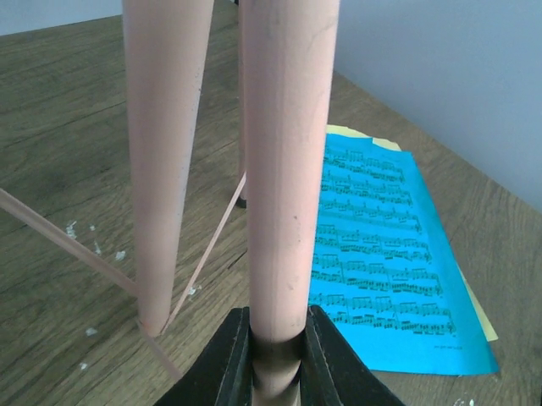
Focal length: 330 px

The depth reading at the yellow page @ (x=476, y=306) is 33 centimetres.
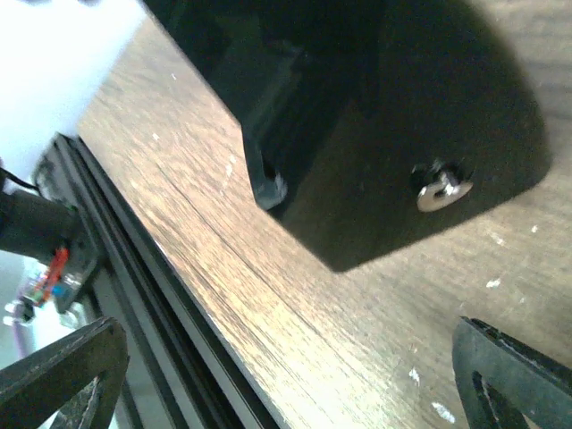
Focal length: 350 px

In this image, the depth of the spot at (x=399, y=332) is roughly 15 centimetres.
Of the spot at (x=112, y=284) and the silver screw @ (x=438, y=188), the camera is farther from the spot at (x=112, y=284).
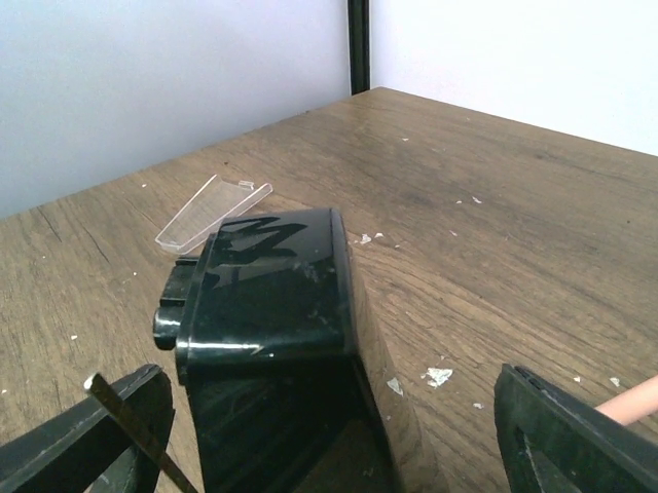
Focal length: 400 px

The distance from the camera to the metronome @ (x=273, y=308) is 6 centimetres.
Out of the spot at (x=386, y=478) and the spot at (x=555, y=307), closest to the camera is the spot at (x=386, y=478).
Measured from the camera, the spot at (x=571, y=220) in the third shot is 40 centimetres away.
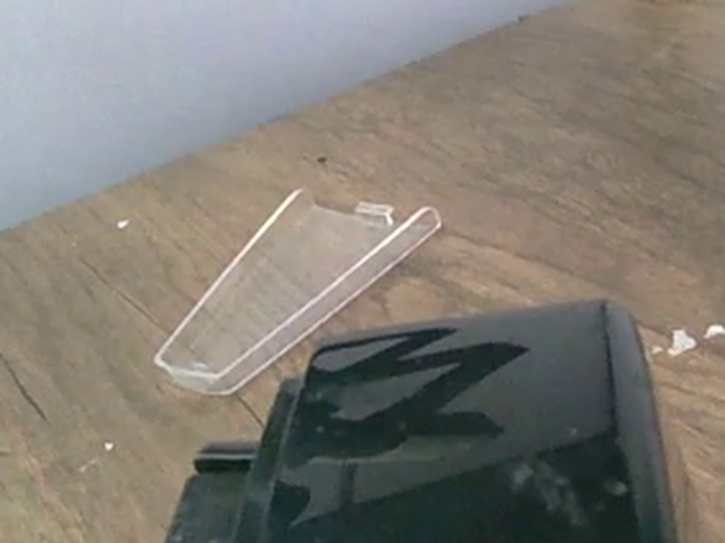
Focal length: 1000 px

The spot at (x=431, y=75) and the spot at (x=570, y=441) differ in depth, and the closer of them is the spot at (x=570, y=441).
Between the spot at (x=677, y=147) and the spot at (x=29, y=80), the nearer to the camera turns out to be the spot at (x=677, y=147).
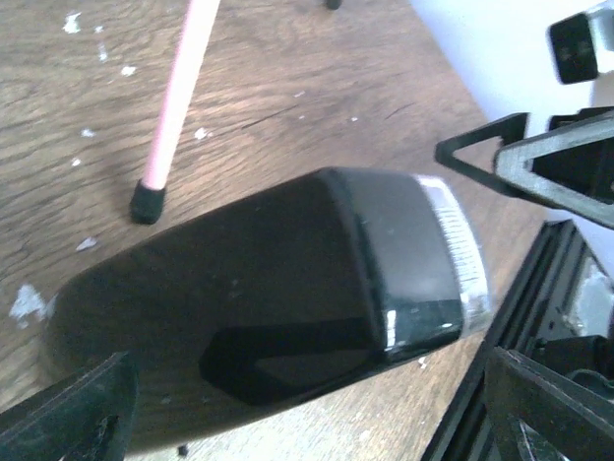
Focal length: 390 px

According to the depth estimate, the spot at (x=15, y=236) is 21 centimetres from the camera.
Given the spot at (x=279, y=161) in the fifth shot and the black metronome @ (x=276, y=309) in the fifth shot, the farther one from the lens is the spot at (x=279, y=161) in the fifth shot.
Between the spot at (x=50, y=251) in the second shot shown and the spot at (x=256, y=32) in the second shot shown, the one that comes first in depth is the spot at (x=256, y=32) in the second shot shown.
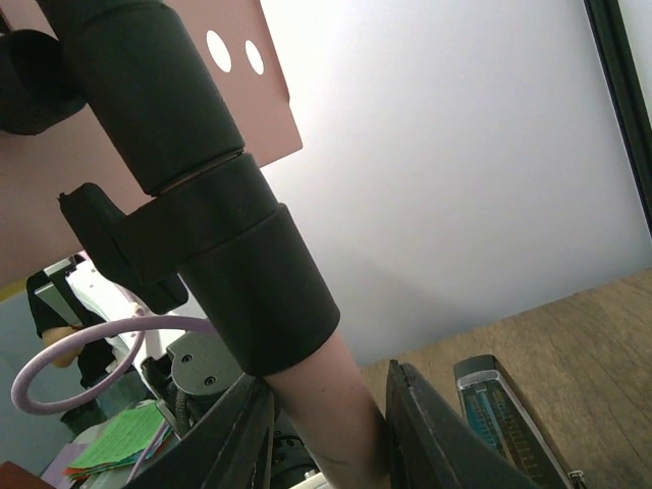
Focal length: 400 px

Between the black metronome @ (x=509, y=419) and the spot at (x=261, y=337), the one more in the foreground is the spot at (x=261, y=337).
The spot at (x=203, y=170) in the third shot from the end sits 61 centimetres from the camera.
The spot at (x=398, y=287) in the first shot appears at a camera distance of 34 centimetres.
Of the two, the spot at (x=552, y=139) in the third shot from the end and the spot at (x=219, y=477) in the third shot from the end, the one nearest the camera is the spot at (x=219, y=477) in the third shot from the end.
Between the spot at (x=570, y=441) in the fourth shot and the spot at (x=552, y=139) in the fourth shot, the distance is 50 centimetres.
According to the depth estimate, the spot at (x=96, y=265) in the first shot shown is 27 centimetres from the camera.
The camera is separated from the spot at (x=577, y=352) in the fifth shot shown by 39 centimetres.
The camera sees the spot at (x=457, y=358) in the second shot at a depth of 9 centimetres.
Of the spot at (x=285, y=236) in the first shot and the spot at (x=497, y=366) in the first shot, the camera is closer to the spot at (x=285, y=236) in the first shot.
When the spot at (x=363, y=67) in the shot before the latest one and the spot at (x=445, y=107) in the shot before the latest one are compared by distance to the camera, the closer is the spot at (x=363, y=67) in the shot before the latest one.
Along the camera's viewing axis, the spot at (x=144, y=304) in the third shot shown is 35 centimetres out.
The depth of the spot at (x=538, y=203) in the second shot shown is 13 centimetres.
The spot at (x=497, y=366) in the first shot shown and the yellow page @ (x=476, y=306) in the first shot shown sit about 6 centimetres from each other.
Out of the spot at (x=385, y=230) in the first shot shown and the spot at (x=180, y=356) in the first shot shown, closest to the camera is the spot at (x=180, y=356) in the first shot shown.
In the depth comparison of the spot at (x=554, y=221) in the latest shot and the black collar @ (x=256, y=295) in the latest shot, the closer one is the black collar @ (x=256, y=295) in the latest shot.
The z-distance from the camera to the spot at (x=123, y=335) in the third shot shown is 32 centimetres.
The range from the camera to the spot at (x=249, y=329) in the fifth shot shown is 8 centimetres.
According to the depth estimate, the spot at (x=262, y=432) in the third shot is 6 centimetres from the camera.
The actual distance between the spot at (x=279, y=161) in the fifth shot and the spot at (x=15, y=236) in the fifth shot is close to 19 centimetres.
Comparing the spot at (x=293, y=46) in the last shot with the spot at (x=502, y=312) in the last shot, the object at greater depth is the spot at (x=502, y=312) in the last shot.
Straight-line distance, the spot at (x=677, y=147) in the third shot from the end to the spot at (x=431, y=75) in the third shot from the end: 20 centimetres.
